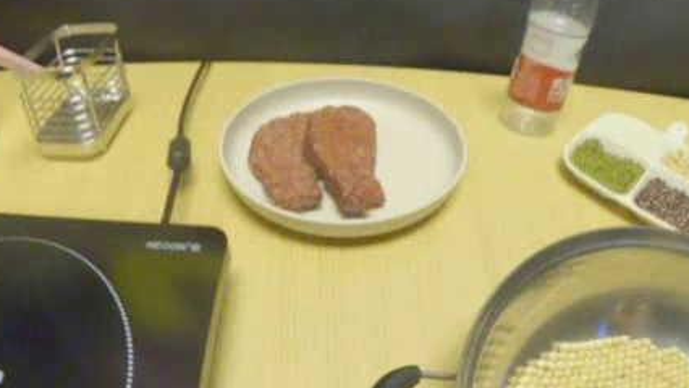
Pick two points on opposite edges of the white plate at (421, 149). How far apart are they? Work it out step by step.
Actual span ~ 21.2 cm
Opposite edges: (222, 157), (464, 157)
Span in pixels = 464 - 222 = 242 px
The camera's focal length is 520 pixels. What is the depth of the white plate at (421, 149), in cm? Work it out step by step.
Depth = focal length * actual span / span in pixels = 520 * 21.2 / 242 = 45.6 cm
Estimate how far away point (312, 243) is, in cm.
37.6
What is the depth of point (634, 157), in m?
0.49
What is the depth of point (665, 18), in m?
0.57
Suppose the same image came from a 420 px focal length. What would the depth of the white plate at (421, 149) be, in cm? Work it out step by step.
Depth = focal length * actual span / span in pixels = 420 * 21.2 / 242 = 36.8 cm
